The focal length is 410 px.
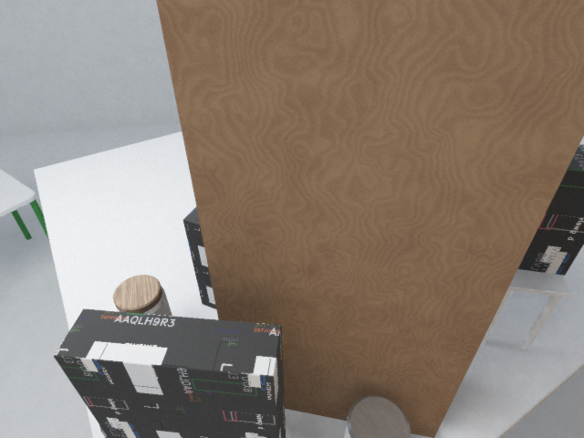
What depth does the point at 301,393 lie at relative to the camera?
0.57 m

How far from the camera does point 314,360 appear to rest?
51.0 centimetres

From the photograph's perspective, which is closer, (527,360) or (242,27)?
(242,27)

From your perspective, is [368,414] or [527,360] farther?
[527,360]

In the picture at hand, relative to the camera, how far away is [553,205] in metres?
0.54

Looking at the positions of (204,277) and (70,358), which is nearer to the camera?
(70,358)

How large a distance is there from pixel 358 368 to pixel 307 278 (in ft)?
0.53

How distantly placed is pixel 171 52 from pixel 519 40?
232mm

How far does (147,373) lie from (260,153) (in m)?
0.22

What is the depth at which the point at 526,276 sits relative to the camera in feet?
1.98

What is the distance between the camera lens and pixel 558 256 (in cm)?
58.3

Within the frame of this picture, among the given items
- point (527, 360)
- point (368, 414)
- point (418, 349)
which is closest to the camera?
point (418, 349)

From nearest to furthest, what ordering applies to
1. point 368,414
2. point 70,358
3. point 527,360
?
point 70,358 → point 368,414 → point 527,360

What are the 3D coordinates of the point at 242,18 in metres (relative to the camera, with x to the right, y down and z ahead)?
(-0.033, -0.134, 0.271)

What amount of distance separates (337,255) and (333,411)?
311 mm

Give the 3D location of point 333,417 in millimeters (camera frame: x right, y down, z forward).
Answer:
(61, 290, 592)

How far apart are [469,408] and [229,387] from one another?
1.387ft

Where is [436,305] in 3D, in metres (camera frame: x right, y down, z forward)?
(0.144, 0.086, 0.404)

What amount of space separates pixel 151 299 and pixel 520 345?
60.7 cm

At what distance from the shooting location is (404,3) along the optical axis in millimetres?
247

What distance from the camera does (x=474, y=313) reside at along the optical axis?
40.1 centimetres

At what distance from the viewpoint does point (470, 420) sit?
1.937 feet

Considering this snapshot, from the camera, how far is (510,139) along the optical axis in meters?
0.29
